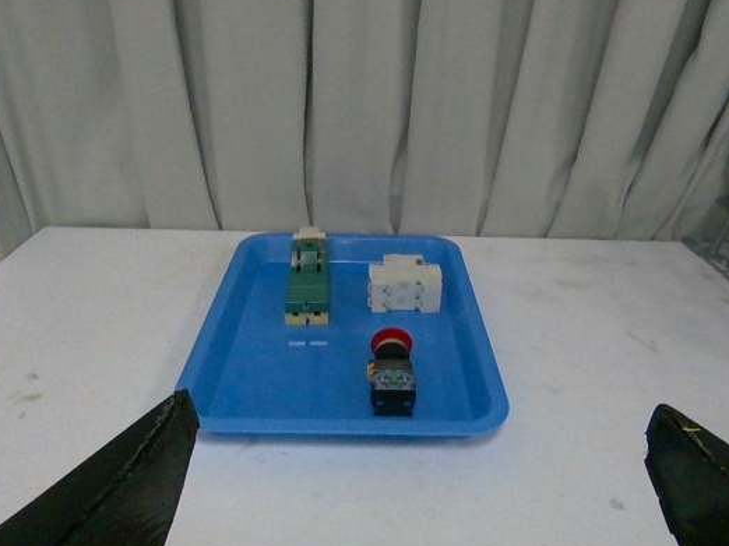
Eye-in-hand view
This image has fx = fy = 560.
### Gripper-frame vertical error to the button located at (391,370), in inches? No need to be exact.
Shift 9 inches down.

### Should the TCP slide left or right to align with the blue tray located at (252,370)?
Left for the blue tray located at (252,370).

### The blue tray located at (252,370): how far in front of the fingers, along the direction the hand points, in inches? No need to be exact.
13 inches or so.

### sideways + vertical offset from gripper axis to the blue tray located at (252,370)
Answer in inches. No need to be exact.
Move 4 inches left and 10 inches down.

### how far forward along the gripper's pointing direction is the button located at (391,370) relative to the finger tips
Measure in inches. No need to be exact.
11 inches or so.

